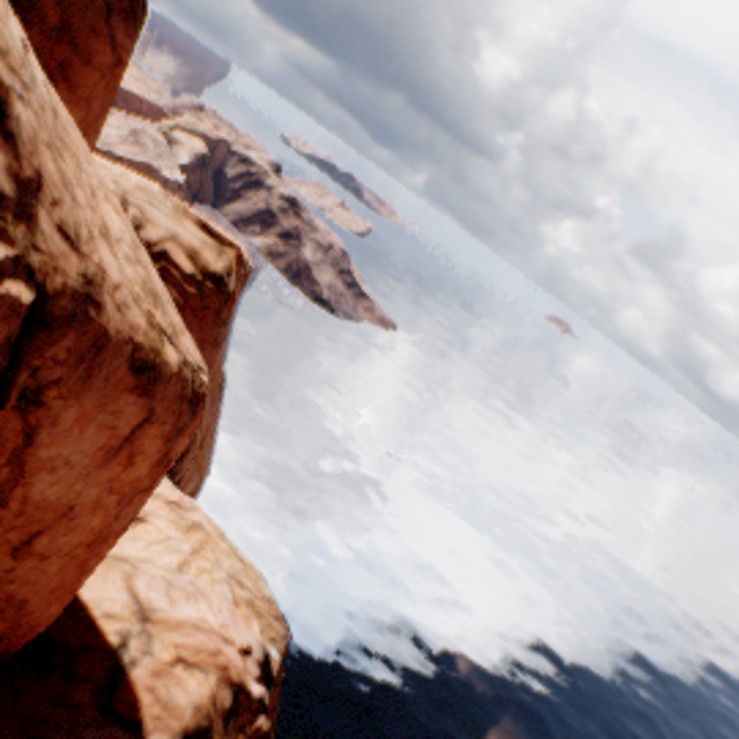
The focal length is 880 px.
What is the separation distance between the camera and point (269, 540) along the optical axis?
6295cm

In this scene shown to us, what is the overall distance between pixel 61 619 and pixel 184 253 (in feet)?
67.8

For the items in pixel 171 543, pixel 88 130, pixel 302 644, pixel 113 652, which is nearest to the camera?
pixel 113 652

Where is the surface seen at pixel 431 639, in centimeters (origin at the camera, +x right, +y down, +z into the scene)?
(451, 2082, 6682)

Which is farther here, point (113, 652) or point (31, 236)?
point (113, 652)

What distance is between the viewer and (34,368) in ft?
39.7

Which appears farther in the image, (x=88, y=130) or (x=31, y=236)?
(x=88, y=130)

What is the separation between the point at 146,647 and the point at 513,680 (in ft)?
185

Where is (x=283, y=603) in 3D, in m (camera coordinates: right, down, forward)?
(-5.77, 15.71, 56.81)

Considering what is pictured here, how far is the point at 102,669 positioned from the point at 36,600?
12.5 ft

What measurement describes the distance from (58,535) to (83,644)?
5242 mm

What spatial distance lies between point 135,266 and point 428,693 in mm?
50645

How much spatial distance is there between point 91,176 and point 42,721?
11222mm

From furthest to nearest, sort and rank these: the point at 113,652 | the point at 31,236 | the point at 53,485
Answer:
the point at 113,652, the point at 53,485, the point at 31,236

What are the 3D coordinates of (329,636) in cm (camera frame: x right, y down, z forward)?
(-270, 1797, 5727)

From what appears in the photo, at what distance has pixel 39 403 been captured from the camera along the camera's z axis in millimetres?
12556

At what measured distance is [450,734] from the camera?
57.0 m

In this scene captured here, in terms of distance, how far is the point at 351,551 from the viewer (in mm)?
70760

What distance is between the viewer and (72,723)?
57.1ft

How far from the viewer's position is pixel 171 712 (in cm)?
1879

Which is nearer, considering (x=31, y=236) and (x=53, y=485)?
(x=31, y=236)

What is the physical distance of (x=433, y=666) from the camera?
6349 centimetres

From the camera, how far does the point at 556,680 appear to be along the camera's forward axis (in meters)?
76.2
